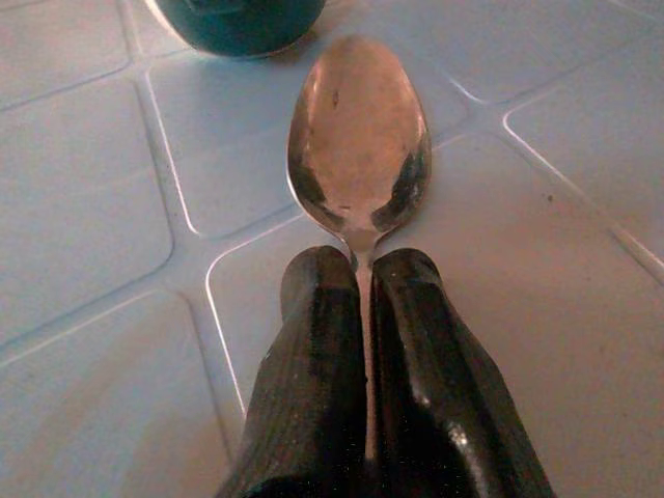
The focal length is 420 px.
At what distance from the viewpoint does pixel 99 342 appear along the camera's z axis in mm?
102

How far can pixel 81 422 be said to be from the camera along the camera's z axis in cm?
9.1

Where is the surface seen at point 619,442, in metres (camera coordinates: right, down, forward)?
(0.060, 0.041, 0.087)

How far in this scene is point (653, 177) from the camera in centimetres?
12.0

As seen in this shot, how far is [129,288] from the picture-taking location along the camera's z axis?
10.9cm

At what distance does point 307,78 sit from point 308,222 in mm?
52

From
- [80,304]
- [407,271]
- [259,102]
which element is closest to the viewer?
[407,271]

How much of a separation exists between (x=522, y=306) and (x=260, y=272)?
0.216 ft

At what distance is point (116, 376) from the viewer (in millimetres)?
97

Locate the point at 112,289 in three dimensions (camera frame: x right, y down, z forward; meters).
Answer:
(-0.056, 0.012, 0.109)

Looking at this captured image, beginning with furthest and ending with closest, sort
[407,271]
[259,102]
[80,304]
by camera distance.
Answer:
1. [259,102]
2. [80,304]
3. [407,271]

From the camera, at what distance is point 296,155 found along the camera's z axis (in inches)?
5.53

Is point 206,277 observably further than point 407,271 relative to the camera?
Yes

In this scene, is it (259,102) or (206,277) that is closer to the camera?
(206,277)

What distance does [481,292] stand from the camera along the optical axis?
0.345ft

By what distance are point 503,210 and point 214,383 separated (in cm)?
8.8

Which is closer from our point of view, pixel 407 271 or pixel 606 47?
pixel 407 271

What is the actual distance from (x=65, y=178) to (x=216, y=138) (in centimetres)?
4.9

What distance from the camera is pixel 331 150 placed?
0.136 m

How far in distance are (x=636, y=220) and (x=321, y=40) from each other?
0.112m

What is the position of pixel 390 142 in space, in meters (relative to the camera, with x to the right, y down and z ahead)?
(0.019, -0.032, 0.134)

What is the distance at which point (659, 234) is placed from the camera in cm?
10.9

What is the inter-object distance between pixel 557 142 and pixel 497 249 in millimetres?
45
